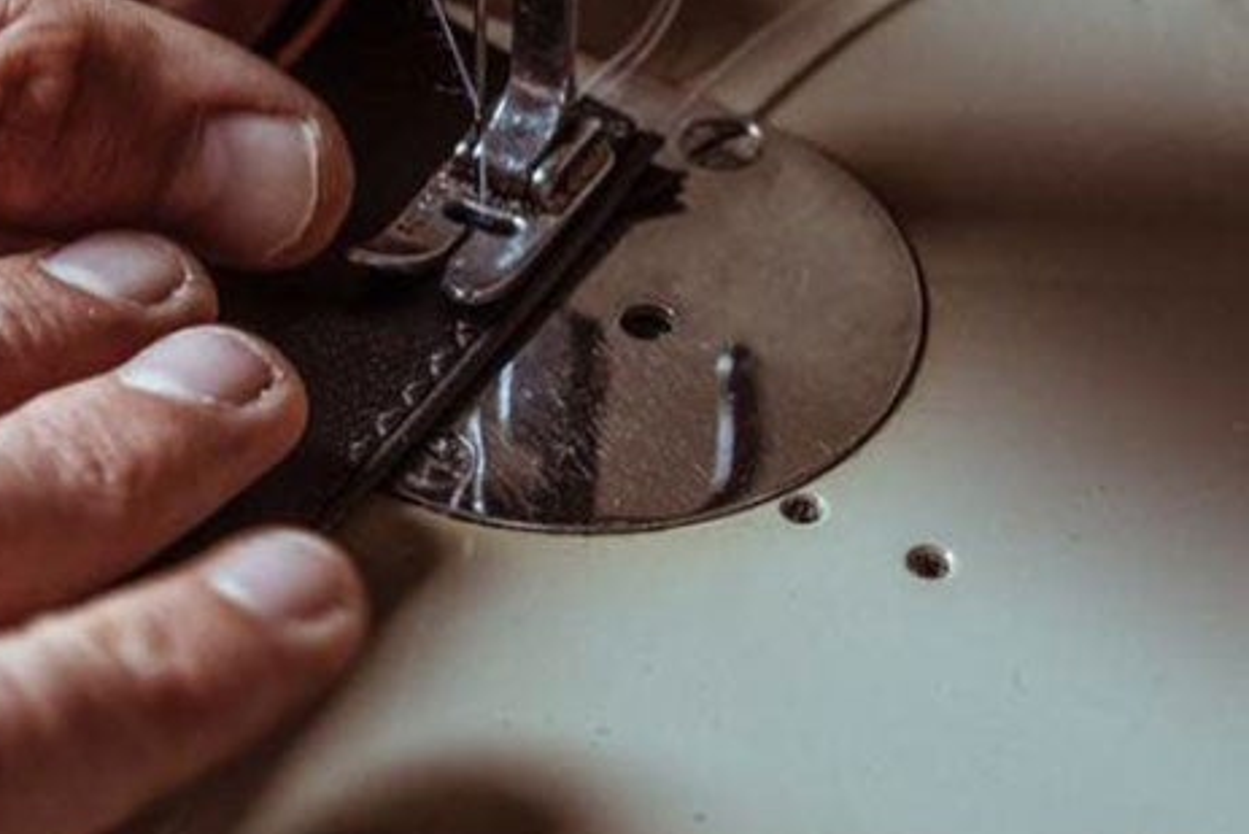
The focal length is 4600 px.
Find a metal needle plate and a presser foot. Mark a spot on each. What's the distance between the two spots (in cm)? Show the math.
Metal needle plate: at (697, 360), depth ≈ 41.1 cm
Presser foot: at (500, 209), depth ≈ 42.0 cm
Gap across the image ≈ 2.2 cm
Depth gap = 42.0 - 41.1 = 0.9 cm
Straight-line distance = √(gap across the image² + depth gap²) = √(2.2² + 0.9²) = 2.4 cm
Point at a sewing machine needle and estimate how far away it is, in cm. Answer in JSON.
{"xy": [481, 14], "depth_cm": 41.9}
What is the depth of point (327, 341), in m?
0.411
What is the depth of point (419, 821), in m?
0.374
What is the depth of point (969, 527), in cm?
39.6
